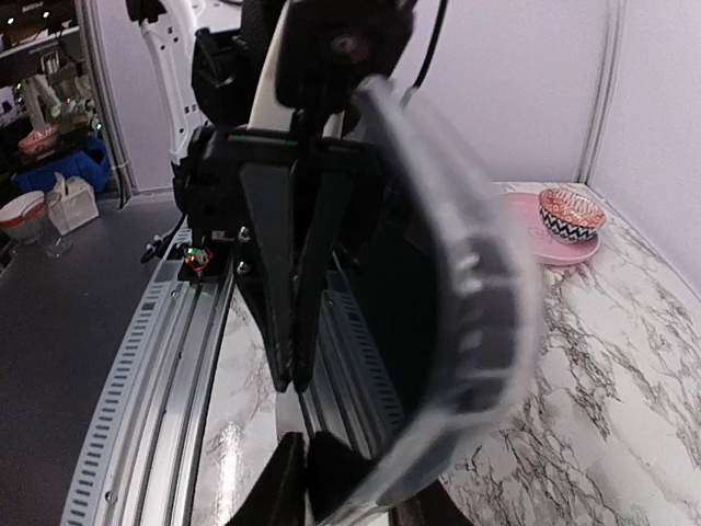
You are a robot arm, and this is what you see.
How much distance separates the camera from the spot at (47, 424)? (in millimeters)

approx. 298 millimeters

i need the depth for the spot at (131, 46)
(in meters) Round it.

approx. 0.55 meters

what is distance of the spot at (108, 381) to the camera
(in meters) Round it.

approx. 0.35 meters

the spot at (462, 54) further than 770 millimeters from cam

no

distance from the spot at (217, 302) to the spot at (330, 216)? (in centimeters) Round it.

approx. 36 centimeters

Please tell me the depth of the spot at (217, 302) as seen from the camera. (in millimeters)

approx. 455 millimeters

